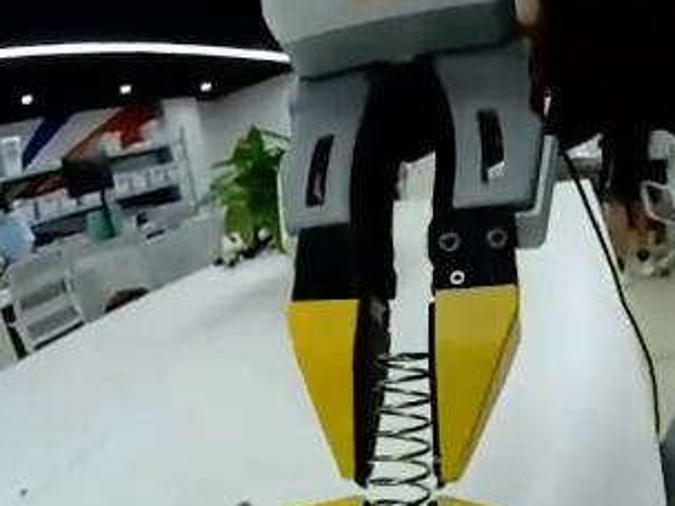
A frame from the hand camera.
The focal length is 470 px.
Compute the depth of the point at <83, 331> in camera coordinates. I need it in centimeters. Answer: Close to 105.0cm.
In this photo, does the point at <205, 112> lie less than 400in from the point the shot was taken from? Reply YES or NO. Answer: YES
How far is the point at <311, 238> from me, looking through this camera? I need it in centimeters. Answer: Close to 13.5cm.
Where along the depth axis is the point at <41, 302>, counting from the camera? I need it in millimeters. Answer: Depth: 2587mm.
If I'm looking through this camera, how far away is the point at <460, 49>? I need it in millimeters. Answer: Its depth is about 140mm.
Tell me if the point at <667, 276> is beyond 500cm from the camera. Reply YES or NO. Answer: NO
